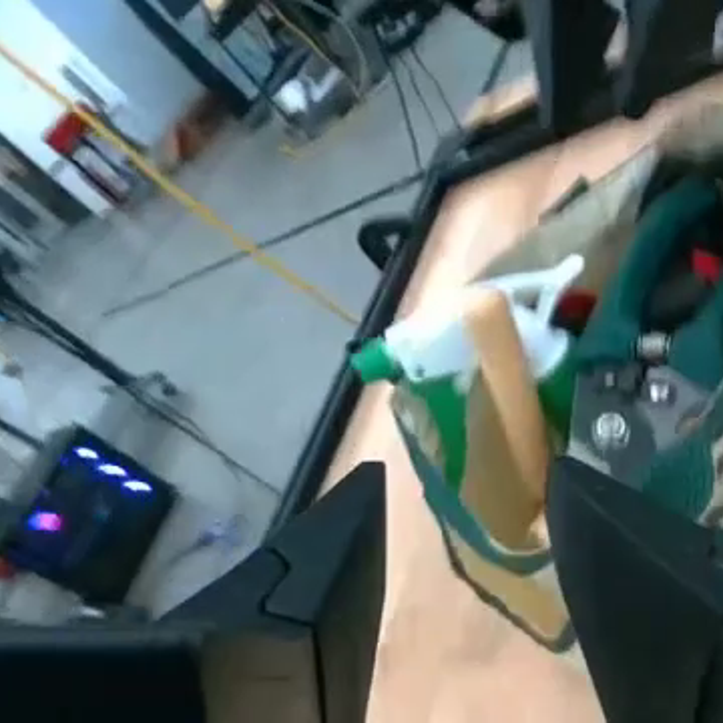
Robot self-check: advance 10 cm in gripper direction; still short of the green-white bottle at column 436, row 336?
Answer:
yes
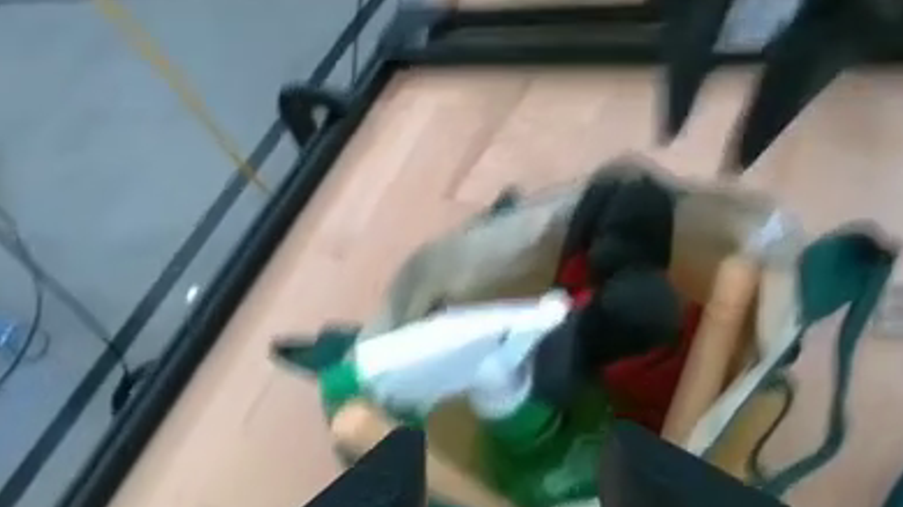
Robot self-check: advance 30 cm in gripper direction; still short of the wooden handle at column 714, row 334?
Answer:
no
